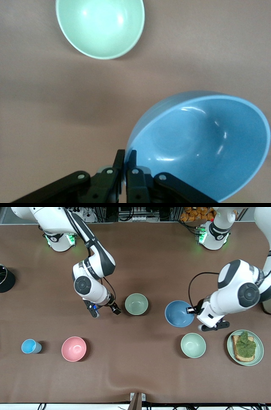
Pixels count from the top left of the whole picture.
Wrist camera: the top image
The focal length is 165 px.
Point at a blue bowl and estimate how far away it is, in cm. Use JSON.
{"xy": [203, 144], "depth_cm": 19.9}
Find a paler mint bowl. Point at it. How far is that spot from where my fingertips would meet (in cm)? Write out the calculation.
Where the fingertips would meet: pixel (126, 165), depth ≈ 16.4 cm
Paler mint bowl: pixel (100, 25), depth ≈ 30.0 cm
Ahead = object depth − fingertip depth = 30.0 − 16.4 = 13.6 cm
Right of the fingertips ≈ -5.6 cm
Down from the fingertips ≈ -20.6 cm
Straight-line distance = √(ahead² + right² + down²) = √(13.6² + (-5.6)² + (-20.6)²) = 25.3 cm
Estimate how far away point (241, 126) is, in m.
0.164
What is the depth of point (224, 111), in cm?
17.0
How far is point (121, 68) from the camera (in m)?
0.344
